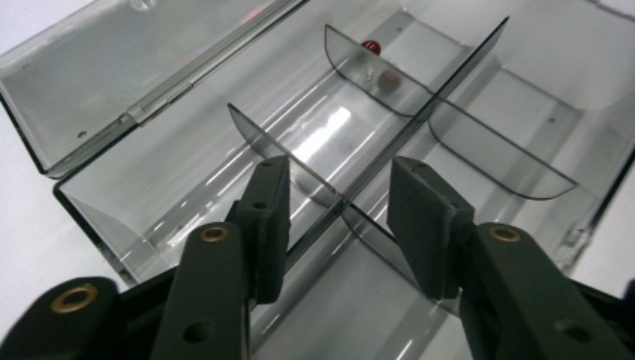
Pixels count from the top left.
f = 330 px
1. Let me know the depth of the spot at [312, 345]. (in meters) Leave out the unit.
0.117
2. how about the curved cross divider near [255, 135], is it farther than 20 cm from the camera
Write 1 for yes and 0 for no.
0
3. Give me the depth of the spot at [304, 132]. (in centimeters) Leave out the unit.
15.3
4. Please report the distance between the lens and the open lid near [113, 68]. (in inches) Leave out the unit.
6.7
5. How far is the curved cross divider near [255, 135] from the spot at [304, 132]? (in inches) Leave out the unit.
1.1
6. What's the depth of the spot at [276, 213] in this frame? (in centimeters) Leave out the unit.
7.7
